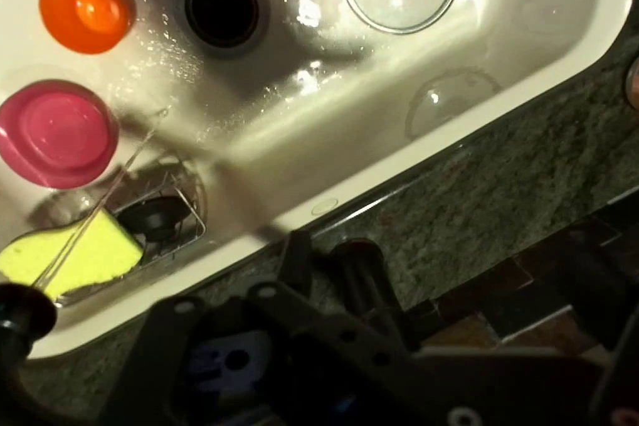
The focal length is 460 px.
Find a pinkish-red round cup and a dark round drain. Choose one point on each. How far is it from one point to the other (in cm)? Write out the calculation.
Pinkish-red round cup: pixel (55, 134), depth: about 56.4 cm
Dark round drain: pixel (222, 12), depth: about 56.0 cm
Gap in the image plane: about 25.3 cm
Depth gap = 56.4 - 56.0 = 0.4 cm
Straight-line distance = sqrt(gap in the image plane^2 + depth gap^2) = sqrt(25.3^2 + 0.4^2) = 25.3 cm
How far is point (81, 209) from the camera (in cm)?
60.4
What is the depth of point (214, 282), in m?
0.46
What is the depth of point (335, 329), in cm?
9.4
